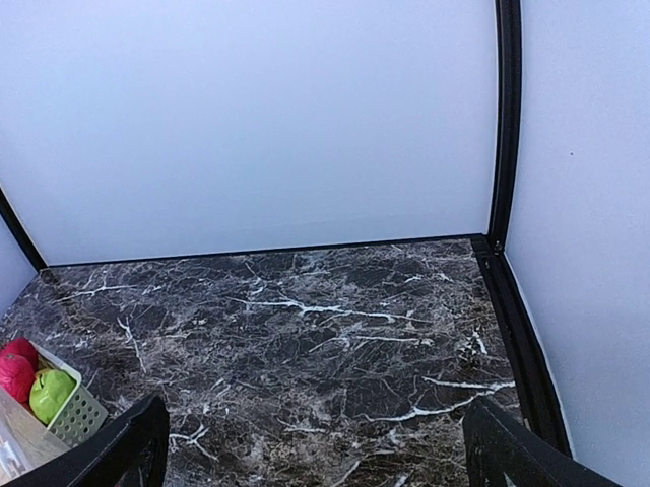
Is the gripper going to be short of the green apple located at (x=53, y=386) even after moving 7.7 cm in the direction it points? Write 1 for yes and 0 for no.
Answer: 1
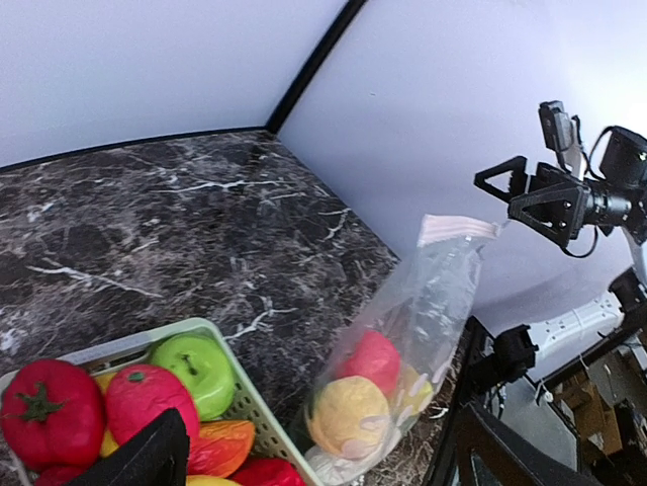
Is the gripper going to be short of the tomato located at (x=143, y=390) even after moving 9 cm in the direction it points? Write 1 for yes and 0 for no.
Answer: 0
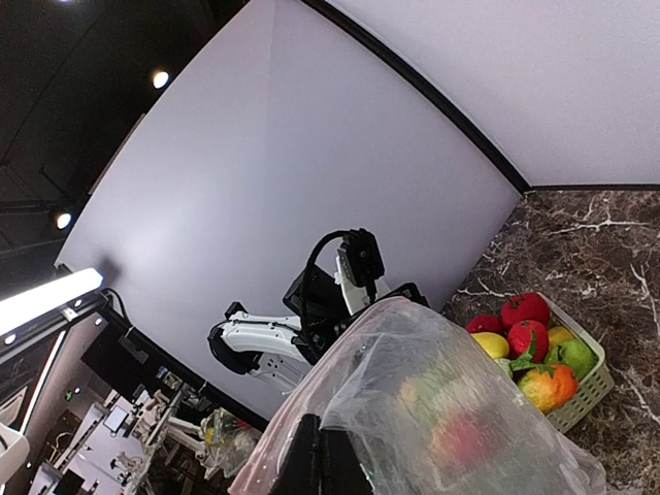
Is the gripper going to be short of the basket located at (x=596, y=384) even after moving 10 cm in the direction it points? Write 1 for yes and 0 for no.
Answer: 1
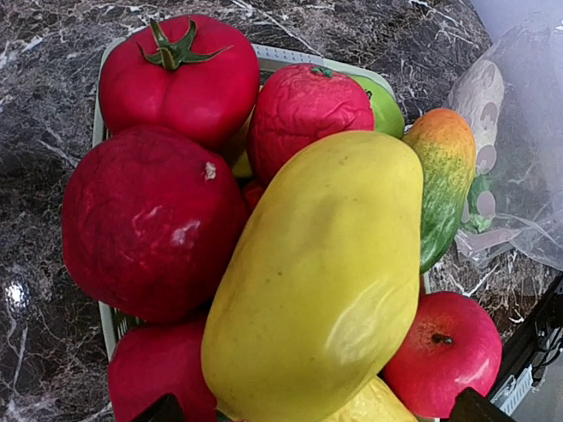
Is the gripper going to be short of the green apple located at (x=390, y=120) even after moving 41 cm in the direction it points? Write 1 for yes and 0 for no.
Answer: 0
